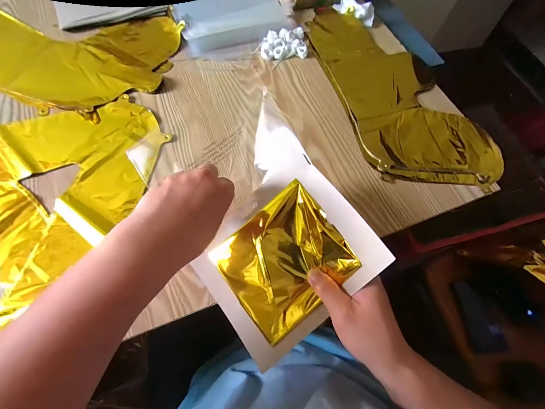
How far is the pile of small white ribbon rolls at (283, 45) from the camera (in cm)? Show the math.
Opposite edges: (259, 45), (307, 45)
Physical size ≈ 9.1 cm
Apparent size = 307 - 259 = 48 px
Focal length ≈ 260 px
Depth = focal length * physical size / apparent size = 260 * 9.1 / 48 = 49.3 cm
